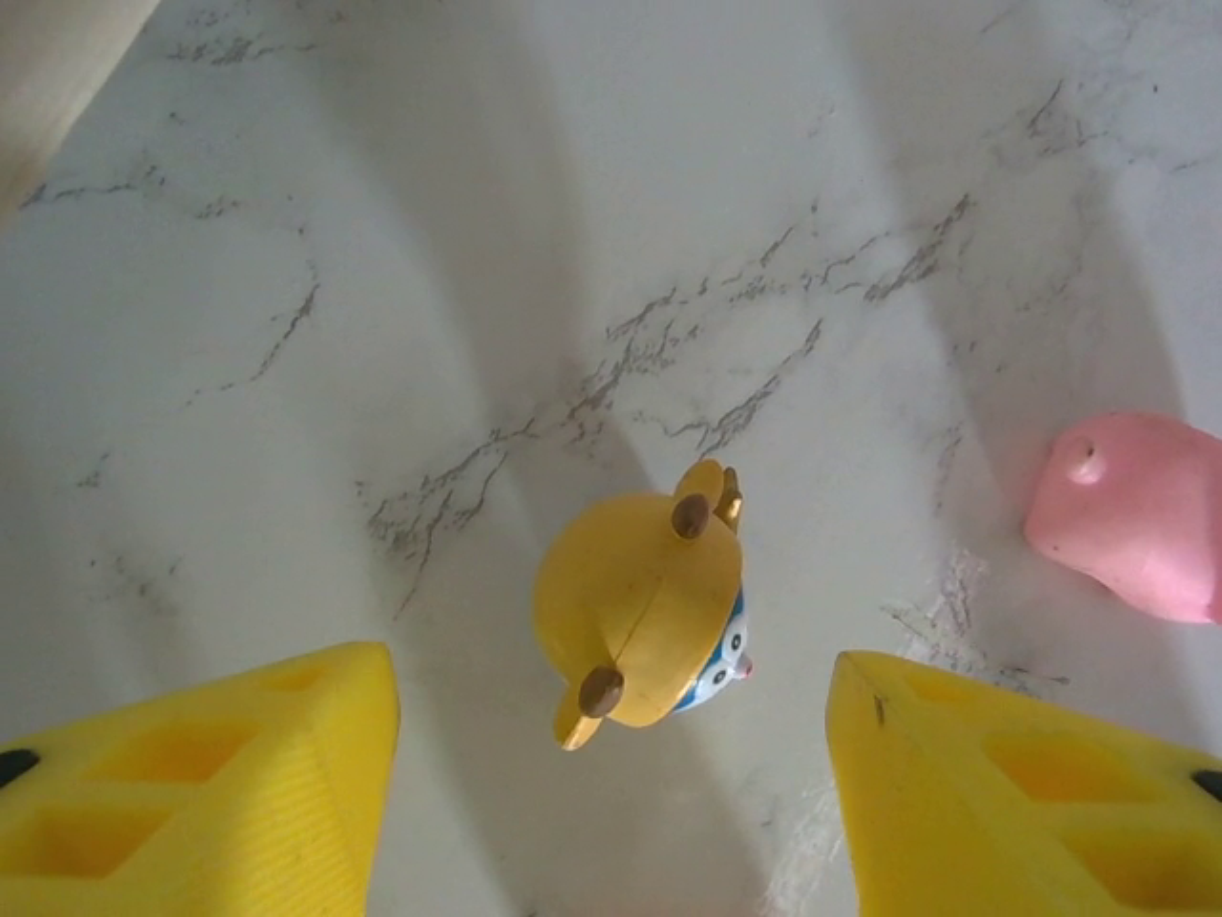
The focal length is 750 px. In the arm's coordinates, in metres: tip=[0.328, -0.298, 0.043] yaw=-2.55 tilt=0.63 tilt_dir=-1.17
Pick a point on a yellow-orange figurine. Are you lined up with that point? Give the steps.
Yellow-orange figurine: at (640, 616)
Going straight down, the gripper lands at: (616, 688)
Gap right in the picture ≈ 0.002 m
Gap up in the picture ≈ 0.011 m
Picture right, in the arm's axes = (cos(yaw), sin(yaw)) = (cos(-2.55), sin(-2.55)) = (-0.830, -0.558)
Picture up, in the arm's axes = (-sin(yaw), cos(yaw)) = (0.558, -0.830)
Move = gap right × picture right + gap up × picture up = 0.002 × (-0.830, -0.558) + 0.011 × (0.558, -0.830) = (0.004, -0.010) m
Target = tip + move = (0.328, -0.298) + (0.004, -0.010) = (0.332, -0.308) m
Length of the move = √(0.004² + (-0.010)²) = 0.011 m
Lined up (within 0.02 m)? 0.011 < 0.02, so yes
